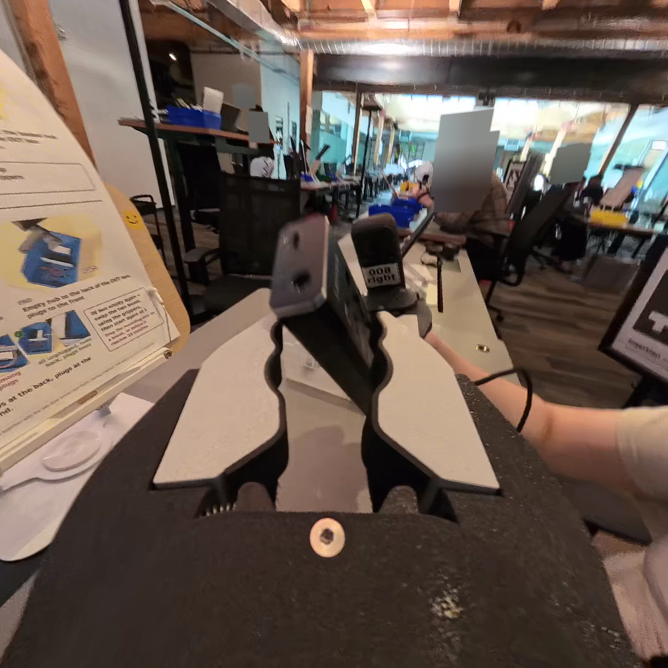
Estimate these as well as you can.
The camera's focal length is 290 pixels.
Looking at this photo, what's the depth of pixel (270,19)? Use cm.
442.8 cm
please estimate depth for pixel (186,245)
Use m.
2.499 m
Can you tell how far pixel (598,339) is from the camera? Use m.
2.452 m
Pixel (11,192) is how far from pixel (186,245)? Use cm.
252.4 cm
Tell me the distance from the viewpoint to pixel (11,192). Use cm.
26.7 cm
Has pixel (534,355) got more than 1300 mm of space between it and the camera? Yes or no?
yes
